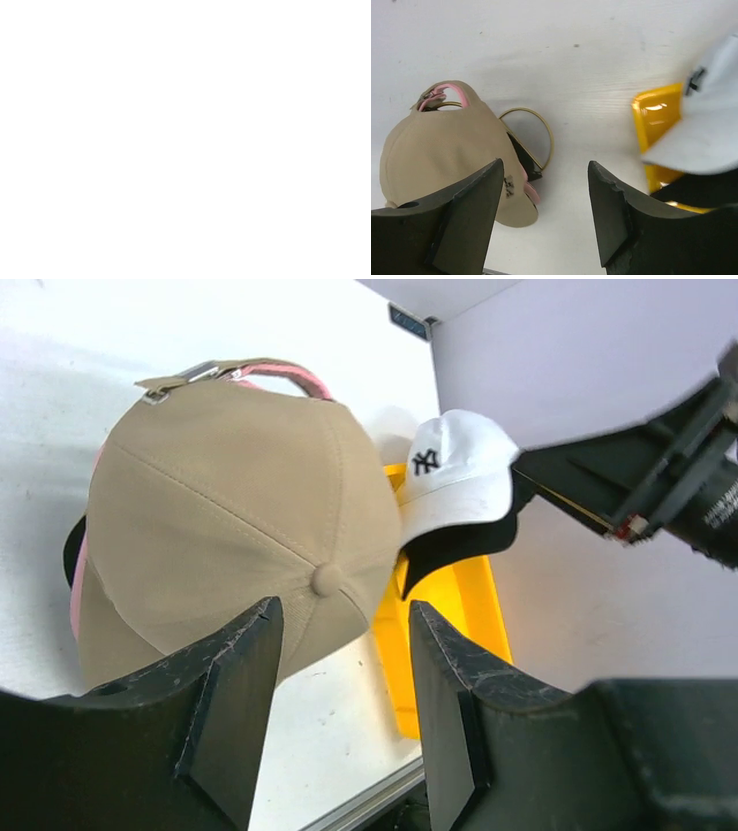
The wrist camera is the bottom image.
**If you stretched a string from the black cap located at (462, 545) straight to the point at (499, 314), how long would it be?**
20.4 in

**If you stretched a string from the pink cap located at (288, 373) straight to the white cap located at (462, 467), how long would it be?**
12.1 in

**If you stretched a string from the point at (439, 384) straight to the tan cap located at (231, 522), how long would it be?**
29.8 in

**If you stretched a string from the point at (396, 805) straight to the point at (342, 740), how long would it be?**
5.0 in

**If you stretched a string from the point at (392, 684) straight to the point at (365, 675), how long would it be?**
1.8 in

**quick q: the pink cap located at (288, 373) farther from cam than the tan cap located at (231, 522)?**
yes

